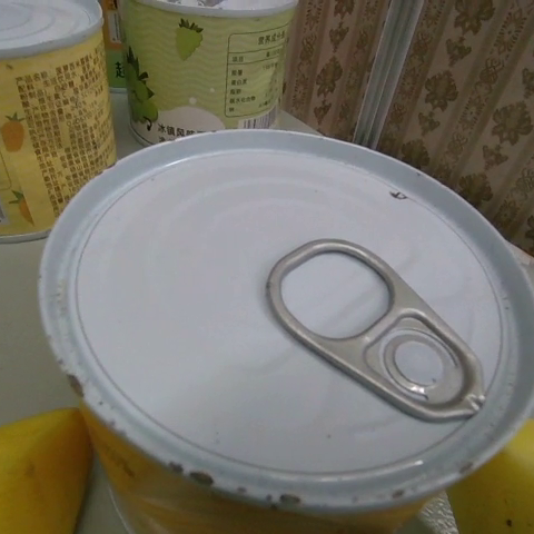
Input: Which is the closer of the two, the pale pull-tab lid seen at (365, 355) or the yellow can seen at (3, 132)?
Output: pale pull-tab lid
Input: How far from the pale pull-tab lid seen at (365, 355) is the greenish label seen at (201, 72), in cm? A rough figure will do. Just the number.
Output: 14
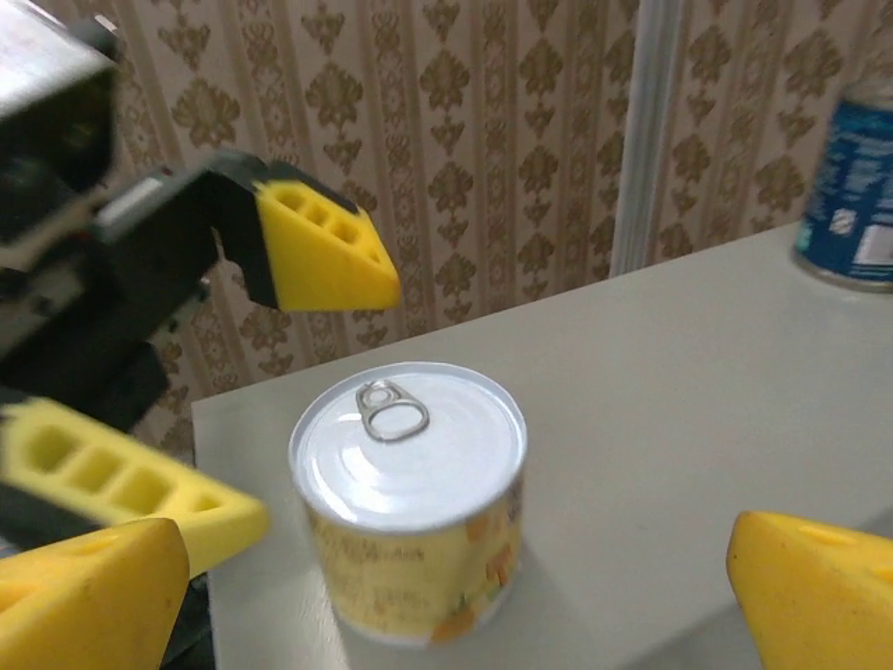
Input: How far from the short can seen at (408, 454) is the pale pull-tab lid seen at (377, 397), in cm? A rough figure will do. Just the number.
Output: 3
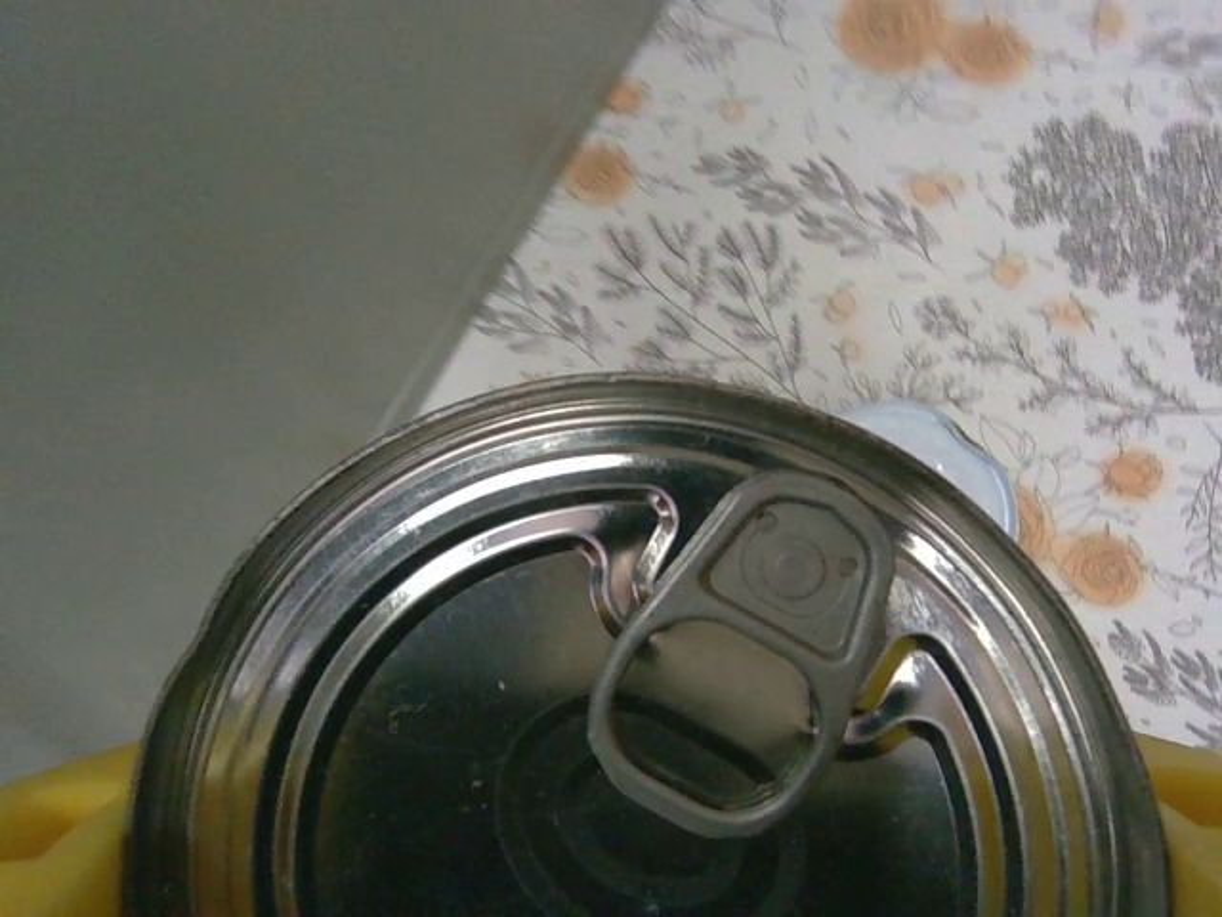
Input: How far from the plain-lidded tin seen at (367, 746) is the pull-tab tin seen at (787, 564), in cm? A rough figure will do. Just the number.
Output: 4
